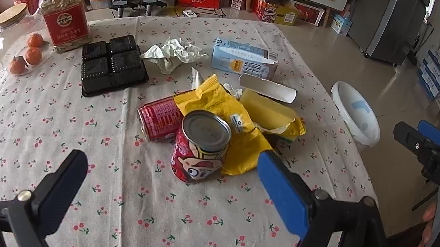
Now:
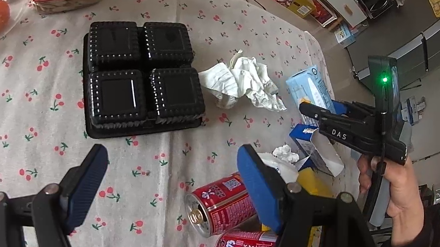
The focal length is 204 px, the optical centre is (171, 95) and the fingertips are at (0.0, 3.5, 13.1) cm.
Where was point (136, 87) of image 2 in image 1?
[103, 63]
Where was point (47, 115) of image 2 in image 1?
[62, 92]
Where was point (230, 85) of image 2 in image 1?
[158, 52]
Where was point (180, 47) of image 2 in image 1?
[128, 43]
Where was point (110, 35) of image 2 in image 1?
[91, 48]
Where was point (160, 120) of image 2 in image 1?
[116, 75]
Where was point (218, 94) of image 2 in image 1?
[154, 60]
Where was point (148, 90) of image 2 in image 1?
[109, 64]
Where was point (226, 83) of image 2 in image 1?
[155, 52]
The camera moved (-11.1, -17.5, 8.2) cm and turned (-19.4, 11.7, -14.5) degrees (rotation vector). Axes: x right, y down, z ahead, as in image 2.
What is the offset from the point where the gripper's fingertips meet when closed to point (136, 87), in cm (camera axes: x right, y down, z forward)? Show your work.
Same point in image 1: (103, 63)
Lens distortion: small
With the camera's turn undone = (103, 63) rotated by (19.4, -11.7, 14.5) degrees = (62, -50)
Disparity in y = -50 − 87 = -137 px
Pixels from centre = -50 − 95 = -145 px
Depth = (focal length × move down − pixels from centre × move ahead) ÷ disparity = (204 × (-17.5) − (-145) × 8.2) ÷ (-137) = (-3570 − (-1189)) ÷ (-137) = -2381 ÷ (-137) = 17.4 cm
Right of the camera = (x − centre x) × depth ÷ focal length = (136 − 171) × 17.4 ÷ 204 = -3.0 cm
Down from the camera = (y − centre y) × depth ÷ focal length = (87 − 95) × 17.4 ÷ 204 = -0.7 cm
From the fingertips = (right, down, depth) − fingertips = (-3.0, -0.7, 17.4) − (0.0, 3.5, 13.1) = (-3.0, -4.2, 4.3) cm
Would the fingertips close on that exact spot? no
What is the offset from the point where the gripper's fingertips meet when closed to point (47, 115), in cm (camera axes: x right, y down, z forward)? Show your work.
Same point in image 1: (62, 92)
Lens distortion: too large to triangulate
Estimated depth ≈ 16.5 cm
Right of the camera ≈ -11.6 cm
Down from the camera ≈ 1.9 cm
From the fingertips = (right, down, depth) − fingertips = (-11.6, 1.9, 16.5) − (0.0, 3.5, 13.1) = (-11.6, -1.6, 3.4) cm
Would the fingertips close on that exact spot? no
